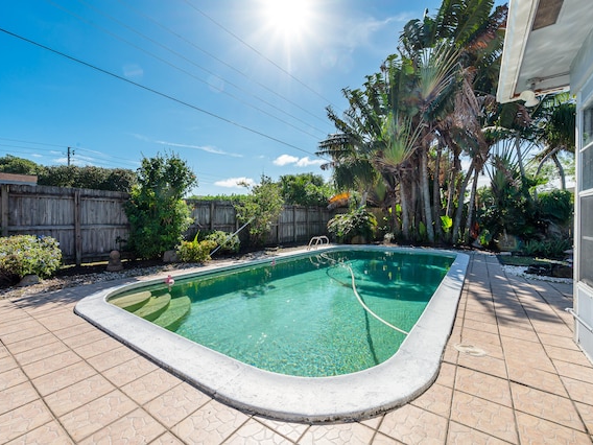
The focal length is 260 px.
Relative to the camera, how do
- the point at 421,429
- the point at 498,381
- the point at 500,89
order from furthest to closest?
the point at 500,89 → the point at 498,381 → the point at 421,429

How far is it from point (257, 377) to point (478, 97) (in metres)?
12.4

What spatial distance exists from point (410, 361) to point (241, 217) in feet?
29.3

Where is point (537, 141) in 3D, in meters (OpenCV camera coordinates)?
(11.41, -3.83, 11.90)

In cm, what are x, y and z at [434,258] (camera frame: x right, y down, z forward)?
(514, 134, 940)

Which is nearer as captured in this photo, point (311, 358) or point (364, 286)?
point (311, 358)

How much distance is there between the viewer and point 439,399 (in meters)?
1.87

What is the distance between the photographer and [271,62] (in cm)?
1205

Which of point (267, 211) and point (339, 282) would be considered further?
point (267, 211)

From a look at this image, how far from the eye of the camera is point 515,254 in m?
9.23

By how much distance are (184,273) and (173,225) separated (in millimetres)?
2147

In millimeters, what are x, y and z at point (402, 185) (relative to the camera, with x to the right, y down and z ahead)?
(5289, -1847, 12659)

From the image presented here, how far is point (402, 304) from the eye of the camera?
4900 millimetres

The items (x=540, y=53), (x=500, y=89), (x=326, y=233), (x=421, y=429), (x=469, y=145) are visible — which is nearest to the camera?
(x=421, y=429)

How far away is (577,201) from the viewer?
279 centimetres

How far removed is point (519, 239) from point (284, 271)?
392 inches

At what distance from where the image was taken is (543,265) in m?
6.40

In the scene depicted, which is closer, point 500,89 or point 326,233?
point 500,89

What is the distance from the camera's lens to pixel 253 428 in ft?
5.44

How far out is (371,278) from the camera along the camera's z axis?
6838 millimetres

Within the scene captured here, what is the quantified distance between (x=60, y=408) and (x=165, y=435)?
0.91m

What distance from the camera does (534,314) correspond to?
3.53 m

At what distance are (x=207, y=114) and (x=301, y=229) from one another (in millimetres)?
7112
